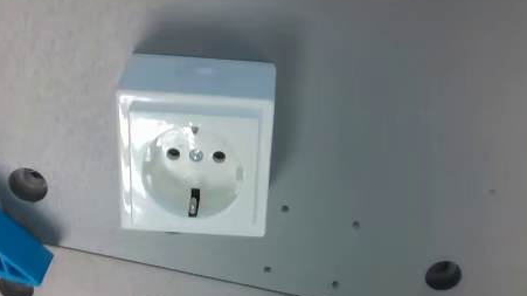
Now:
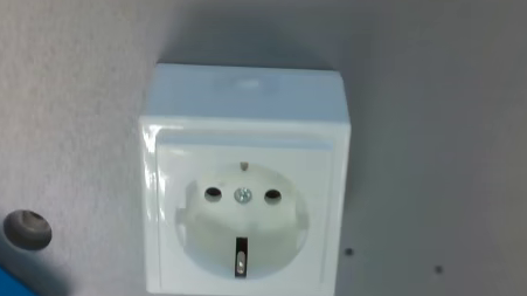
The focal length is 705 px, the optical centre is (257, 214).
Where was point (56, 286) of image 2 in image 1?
[50, 231]
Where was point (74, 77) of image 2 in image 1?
[68, 62]
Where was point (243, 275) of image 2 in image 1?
[194, 215]
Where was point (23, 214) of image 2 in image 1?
[25, 173]
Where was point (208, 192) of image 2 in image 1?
[169, 152]
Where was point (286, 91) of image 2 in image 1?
[230, 77]
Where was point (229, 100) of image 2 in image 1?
[186, 81]
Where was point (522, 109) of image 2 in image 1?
[416, 97]
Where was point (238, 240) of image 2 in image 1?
[193, 190]
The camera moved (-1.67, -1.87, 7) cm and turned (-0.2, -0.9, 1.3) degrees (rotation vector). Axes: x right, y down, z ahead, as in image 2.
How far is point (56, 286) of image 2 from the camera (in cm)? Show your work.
Match in image 1: (50, 231)
Lens distortion: small
With the camera's turn undone = (50, 231) rotated by (0.2, 0.9, -1.3) degrees = (62, 233)
Parallax in y = 233 - 286 = -53 px
Pixels from centre = 233 - 214 = 19 px
Depth = (focal length * move down - pixels from centre * move ahead) / parallax = (705 * (-1.87) - 19 * 7) / (-53) = (-1318.35 - 133) / (-53) = -1451.35 / (-53) = 27.4 cm
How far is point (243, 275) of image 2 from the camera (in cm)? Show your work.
Match in image 1: (194, 215)
Lens distortion: small
With the camera's turn undone = (194, 215) rotated by (0.2, 0.9, -1.3) degrees = (205, 214)
Parallax in y = 214 - 275 = -61 px
Pixels from centre = 214 - 214 = 0 px
Depth = (focal length * move down - pixels from centre * move ahead) / parallax = (705 * (-1.87) - 0 * 7) / (-61) = (-1318.35 - 0) / (-61) = -1318.35 / (-61) = 21.6 cm
